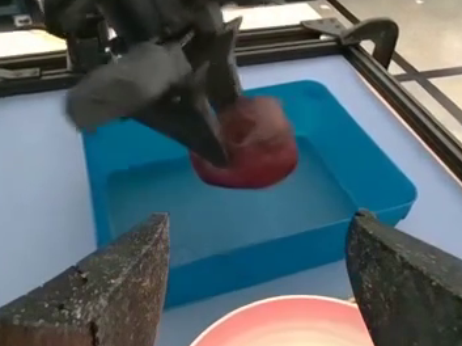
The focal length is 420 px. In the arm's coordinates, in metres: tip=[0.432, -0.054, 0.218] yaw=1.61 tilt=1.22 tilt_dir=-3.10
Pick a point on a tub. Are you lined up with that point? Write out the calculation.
Tub: pixel (356, 198)
Going straight down, the gripper lands: below the image
Error right in the image: about 0.124 m
Error up in the image: about 0.211 m
Image right, in the arm's axes = (cos(yaw), sin(yaw)) = (cos(1.61), sin(1.61)) = (-0.039, 0.999)
Image up, in the arm's axes = (-sin(yaw), cos(yaw)) = (-0.999, -0.039)
Move = error right * image right + error up * image up = 0.124 * (-0.039, 0.999) + 0.211 * (-0.999, -0.039) = (-0.216, 0.116) m
Goal = tip + move = (0.432, -0.054) + (-0.216, 0.116) = (0.216, 0.062) m
Length of the move = sqrt((-0.216)^2 + 0.116^2) = 0.245 m
Lined up (within 0.02 m)? 0.245 >= 0.02, so no
